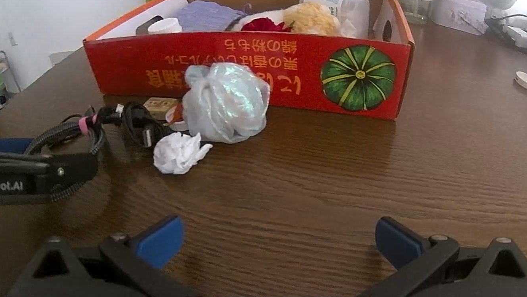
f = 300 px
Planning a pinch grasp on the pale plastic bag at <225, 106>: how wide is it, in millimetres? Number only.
63
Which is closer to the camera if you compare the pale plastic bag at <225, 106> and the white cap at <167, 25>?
pale plastic bag
